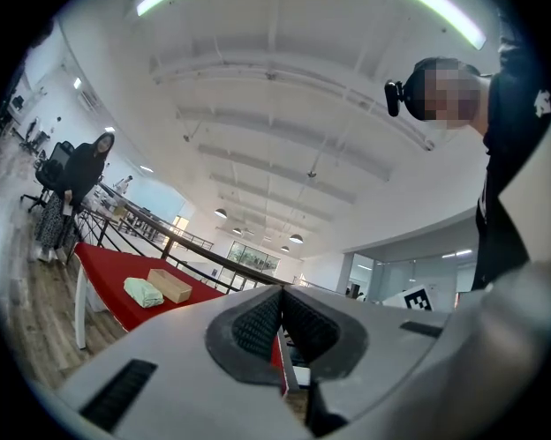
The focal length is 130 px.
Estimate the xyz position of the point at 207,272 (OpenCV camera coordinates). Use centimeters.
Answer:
(-382.0, 295.1, 682.9)

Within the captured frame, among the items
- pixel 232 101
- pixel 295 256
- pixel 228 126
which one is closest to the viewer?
pixel 232 101

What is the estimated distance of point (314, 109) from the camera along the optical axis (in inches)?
74.28

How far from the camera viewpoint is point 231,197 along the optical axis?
6.49 metres

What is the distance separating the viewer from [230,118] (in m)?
2.60

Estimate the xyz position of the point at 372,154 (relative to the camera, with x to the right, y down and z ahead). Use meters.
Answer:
(1.942, -1.319, 2.153)

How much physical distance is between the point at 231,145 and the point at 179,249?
15.354ft

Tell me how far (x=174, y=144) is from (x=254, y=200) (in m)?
3.79

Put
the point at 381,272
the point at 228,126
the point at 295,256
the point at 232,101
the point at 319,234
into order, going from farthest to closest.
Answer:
the point at 295,256 → the point at 319,234 → the point at 381,272 → the point at 228,126 → the point at 232,101

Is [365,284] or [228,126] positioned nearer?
[228,126]

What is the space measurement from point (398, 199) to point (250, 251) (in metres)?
6.53

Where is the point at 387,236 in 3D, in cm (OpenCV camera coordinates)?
(203.3, 31.5, 198.6)

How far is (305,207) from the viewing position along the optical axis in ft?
16.33

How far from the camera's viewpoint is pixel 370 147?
2.05 metres

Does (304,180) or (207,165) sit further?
(207,165)

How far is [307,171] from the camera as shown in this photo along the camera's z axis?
345.4cm

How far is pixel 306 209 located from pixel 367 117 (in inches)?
144.41

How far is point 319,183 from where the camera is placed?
12.004ft

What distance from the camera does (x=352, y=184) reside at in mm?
3143

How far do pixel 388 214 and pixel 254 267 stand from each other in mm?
6156

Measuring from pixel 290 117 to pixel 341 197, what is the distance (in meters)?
2.54

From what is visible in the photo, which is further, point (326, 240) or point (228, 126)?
point (326, 240)

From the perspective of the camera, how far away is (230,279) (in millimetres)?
7175
